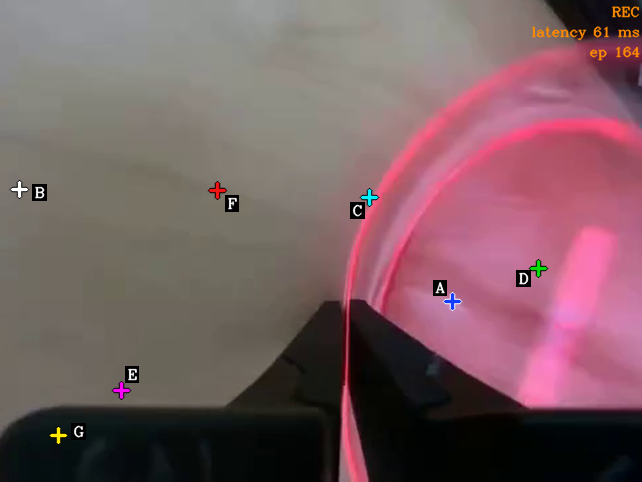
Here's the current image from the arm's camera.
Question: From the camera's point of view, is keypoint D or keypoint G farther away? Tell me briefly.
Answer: Farther: keypoint D

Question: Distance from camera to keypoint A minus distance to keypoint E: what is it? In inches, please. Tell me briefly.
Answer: By about 1.4 in.

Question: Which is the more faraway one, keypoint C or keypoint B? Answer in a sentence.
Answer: Keypoint C is deeper.

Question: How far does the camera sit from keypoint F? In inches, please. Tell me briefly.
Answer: Approximately 3.7 in.

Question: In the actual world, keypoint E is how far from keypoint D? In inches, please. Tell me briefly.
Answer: 4.9 in or so.

